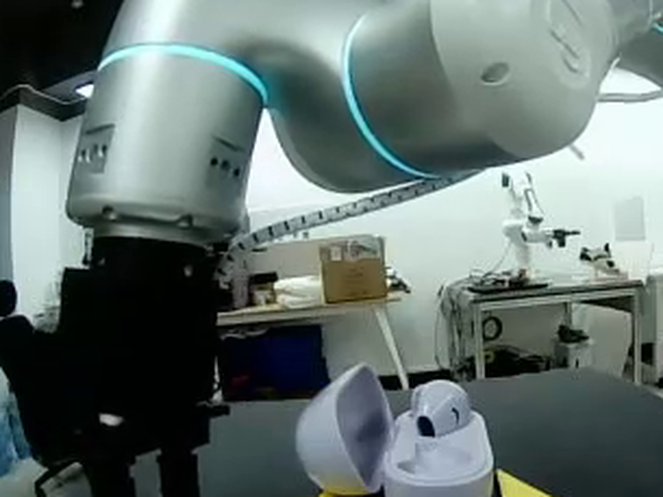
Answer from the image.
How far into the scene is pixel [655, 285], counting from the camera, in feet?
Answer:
about 7.6 ft
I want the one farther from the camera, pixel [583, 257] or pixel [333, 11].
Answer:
pixel [583, 257]
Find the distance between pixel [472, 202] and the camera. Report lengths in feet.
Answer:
about 9.8 ft
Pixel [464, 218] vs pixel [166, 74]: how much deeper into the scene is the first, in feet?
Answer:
about 9.2 ft
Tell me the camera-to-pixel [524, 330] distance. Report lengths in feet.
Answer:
about 9.6 ft
